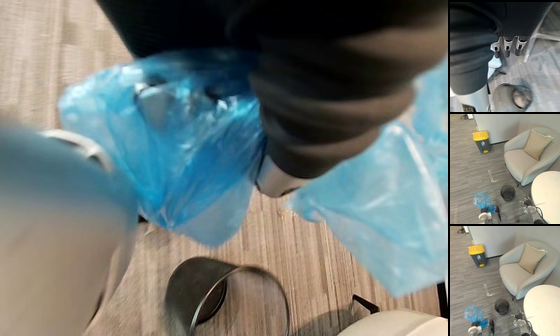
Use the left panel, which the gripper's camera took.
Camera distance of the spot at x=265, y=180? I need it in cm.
It's 9.2 centimetres away.
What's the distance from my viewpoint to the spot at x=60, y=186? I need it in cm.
Roughly 8.9 centimetres from the viewpoint.
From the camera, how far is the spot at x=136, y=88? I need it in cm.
About 7.3 centimetres.
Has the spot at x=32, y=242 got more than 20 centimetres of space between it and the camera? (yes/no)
No
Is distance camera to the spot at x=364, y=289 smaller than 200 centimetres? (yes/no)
Yes
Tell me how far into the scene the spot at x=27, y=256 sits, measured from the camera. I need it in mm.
It's 110 millimetres away.
